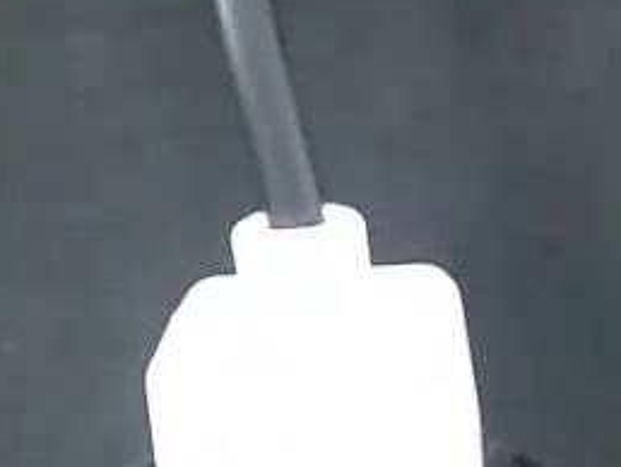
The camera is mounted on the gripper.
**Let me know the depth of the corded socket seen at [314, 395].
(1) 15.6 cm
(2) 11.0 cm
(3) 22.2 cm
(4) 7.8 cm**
2

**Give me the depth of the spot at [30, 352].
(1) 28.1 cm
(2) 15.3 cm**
2

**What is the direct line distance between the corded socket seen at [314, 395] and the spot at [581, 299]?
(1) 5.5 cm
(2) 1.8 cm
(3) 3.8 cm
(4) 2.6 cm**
1

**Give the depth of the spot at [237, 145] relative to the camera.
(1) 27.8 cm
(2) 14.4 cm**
2

